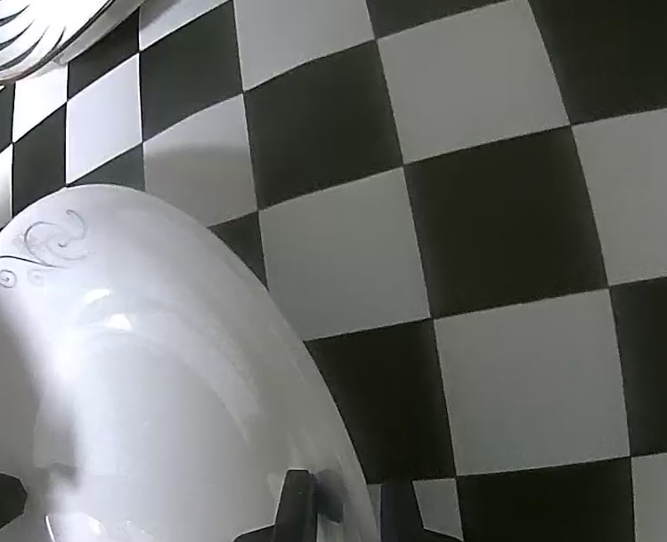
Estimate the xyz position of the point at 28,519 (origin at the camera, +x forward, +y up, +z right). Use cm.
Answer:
(17.8, -9.5, -12.4)

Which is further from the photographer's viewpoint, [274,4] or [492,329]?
[274,4]

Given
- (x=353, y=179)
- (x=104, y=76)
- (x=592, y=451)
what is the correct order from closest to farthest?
(x=592, y=451) < (x=353, y=179) < (x=104, y=76)

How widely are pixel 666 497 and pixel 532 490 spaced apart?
0.110ft

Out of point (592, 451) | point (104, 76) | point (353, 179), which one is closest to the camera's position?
point (592, 451)

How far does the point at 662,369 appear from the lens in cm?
10.6

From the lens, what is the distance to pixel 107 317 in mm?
161

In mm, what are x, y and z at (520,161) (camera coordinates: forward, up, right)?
(124, 27, 44)

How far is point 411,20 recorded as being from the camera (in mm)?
137

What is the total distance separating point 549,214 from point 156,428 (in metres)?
0.125

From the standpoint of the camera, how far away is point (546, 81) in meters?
0.122

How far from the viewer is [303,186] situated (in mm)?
147

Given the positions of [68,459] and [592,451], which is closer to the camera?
[592,451]

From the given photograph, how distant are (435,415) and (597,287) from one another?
0.049 meters

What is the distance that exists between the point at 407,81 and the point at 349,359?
74 millimetres

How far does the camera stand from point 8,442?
18.0cm

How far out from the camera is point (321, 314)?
0.142m

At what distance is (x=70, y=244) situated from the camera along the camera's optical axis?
15.1 cm

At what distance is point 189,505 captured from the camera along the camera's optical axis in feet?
0.487

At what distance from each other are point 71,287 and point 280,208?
0.239 ft

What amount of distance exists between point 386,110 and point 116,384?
115 mm

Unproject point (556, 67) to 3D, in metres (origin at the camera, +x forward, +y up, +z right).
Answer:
(0.121, 0.052, 0.054)

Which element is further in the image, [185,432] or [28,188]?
[28,188]
